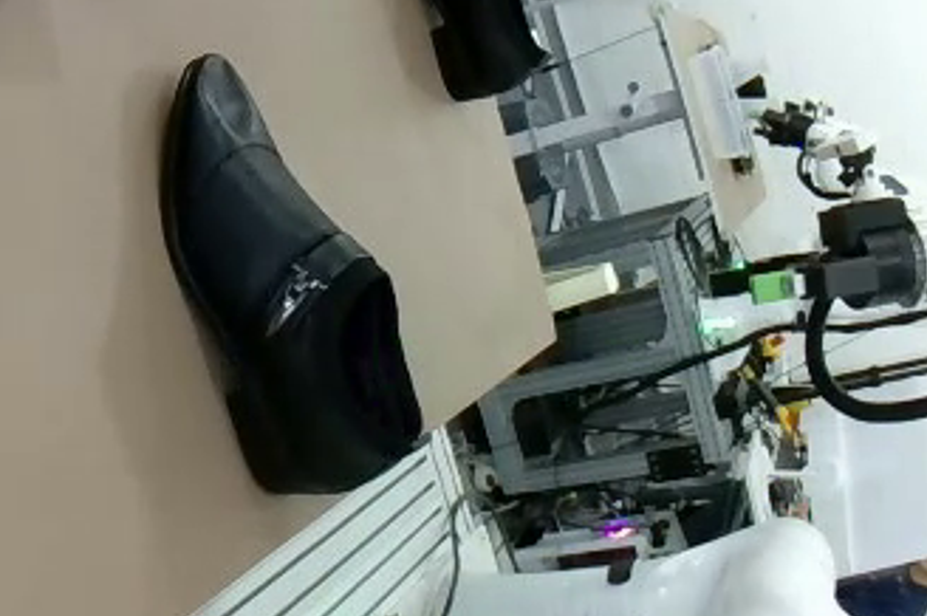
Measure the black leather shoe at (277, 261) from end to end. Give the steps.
Real size ~ 26.9 cm
Edges: (201, 58), (360, 481)
Apparent size = sqrt((360 - 201)**2 + (481 - 58)**2) = 452 px
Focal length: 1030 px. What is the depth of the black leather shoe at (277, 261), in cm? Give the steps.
Depth = focal length * real size / apparent size = 1030 * 26.9 / 452 = 61.3 cm
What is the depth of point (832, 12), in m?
3.689
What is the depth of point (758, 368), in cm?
272.4
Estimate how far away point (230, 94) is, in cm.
59.5
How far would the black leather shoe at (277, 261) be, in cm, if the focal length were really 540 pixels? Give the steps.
Depth = focal length * real size / apparent size = 540 * 26.9 / 452 = 32.1 cm
